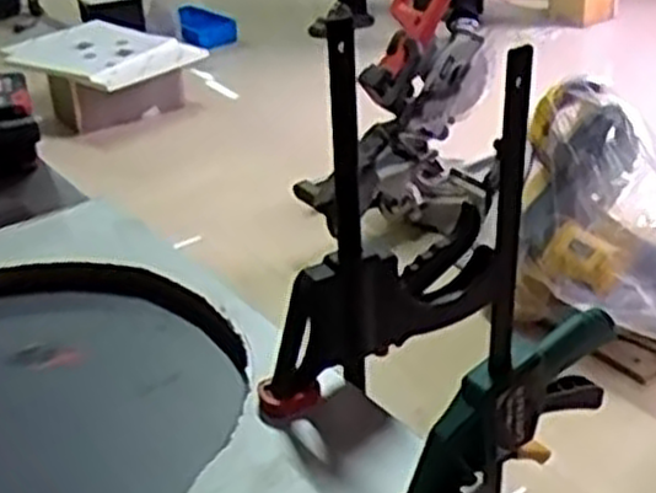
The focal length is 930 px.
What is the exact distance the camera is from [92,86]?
2609 mm

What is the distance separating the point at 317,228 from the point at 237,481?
1867 mm

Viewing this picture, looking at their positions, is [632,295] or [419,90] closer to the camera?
[632,295]

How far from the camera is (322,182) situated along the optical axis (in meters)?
2.065

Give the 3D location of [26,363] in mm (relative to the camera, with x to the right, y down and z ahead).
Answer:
(-226, 88, 708)

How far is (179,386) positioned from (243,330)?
0.063 metres

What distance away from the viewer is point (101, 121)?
2706 mm

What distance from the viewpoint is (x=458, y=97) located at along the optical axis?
2170 mm

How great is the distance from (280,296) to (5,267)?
149.4 cm

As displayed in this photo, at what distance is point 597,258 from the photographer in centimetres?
169.1

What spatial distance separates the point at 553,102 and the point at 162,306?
1213 mm

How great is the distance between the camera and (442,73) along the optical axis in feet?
7.019

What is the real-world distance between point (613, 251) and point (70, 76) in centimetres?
166.6

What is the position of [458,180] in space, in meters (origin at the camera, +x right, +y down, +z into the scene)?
(0.321, -0.163, 2.260)

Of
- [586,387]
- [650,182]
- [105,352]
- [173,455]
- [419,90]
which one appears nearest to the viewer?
[586,387]

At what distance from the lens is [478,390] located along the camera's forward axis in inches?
20.20

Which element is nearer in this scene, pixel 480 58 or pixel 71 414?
pixel 71 414

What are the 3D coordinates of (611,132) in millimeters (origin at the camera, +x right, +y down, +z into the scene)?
(538, -217, 1738)

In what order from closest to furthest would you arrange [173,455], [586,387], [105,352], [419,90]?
[586,387], [173,455], [105,352], [419,90]

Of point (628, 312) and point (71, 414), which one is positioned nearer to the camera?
point (71, 414)

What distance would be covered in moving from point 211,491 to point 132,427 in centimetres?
12.7

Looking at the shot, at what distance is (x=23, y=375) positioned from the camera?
69.6cm

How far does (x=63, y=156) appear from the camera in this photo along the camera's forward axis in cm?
259.4
